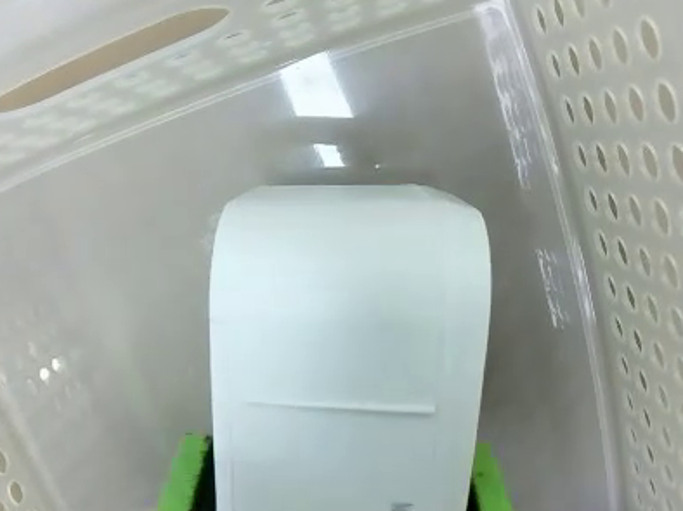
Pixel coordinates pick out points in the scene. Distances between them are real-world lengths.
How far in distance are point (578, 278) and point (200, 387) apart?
0.112 m

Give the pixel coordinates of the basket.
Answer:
[643, 194]

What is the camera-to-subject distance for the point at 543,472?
0.174 meters

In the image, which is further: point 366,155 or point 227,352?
point 366,155

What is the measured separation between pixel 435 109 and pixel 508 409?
8.5 centimetres

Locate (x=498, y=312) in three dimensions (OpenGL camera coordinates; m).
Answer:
(0.043, -0.015, -0.167)

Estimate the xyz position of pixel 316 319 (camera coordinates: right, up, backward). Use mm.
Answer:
(-4, -10, -97)

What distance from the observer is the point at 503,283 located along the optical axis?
0.166m

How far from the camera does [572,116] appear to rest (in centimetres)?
14.4

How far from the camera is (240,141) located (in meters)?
0.165

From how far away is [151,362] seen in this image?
0.179 meters

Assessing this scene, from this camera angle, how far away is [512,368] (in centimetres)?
16.9

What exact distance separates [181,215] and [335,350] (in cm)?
8.8

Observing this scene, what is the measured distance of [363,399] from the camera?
9.9cm

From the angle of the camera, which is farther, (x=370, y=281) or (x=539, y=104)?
(x=539, y=104)

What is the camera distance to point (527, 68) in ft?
0.505
